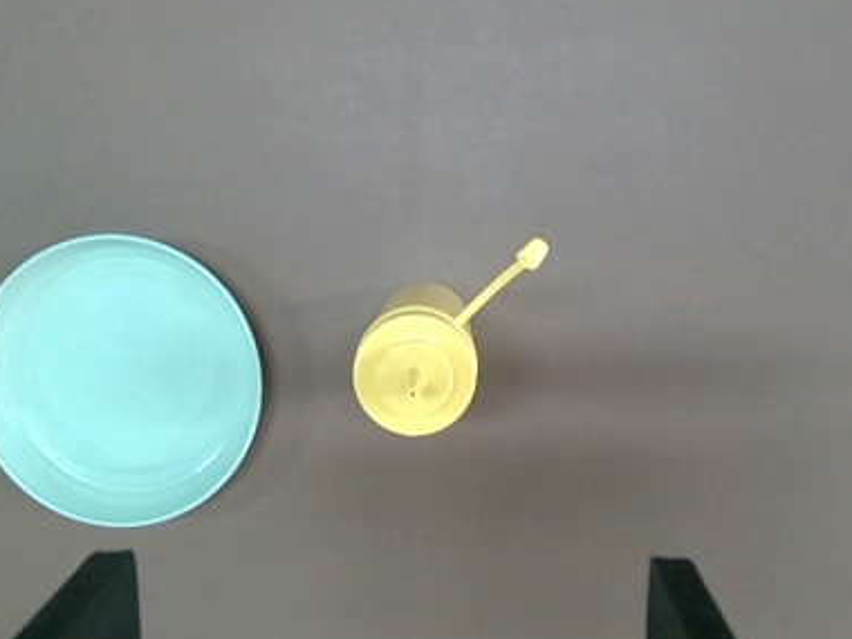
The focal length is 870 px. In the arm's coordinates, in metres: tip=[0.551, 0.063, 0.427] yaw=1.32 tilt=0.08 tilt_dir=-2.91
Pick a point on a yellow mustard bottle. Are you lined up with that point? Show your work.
Yellow mustard bottle: at (415, 373)
Going straight down, the gripper lands at: (450, 360)
Gap right in the picture ≈ -0.017 m
Gap up in the picture ≈ -0.005 m
Picture right, in the arm's axes = (cos(yaw), sin(yaw)) = (cos(1.32), sin(1.32)) = (0.248, 0.969)
Picture up, in the arm's axes = (-sin(yaw), cos(yaw)) = (-0.969, 0.248)
Move = gap right · picture right + gap up · picture up = -0.017 · (0.248, 0.969) + (-0.005) · (-0.969, 0.248) = (0.001, -0.018) m
Target = tip + move = (0.551, 0.063) + (0.001, -0.018) = (0.552, 0.045) m
Distance to move = √(0.001² + (-0.018)²) = 0.018 m
Lined up (within 0.02 m)? 0.018 < 0.02, so yes
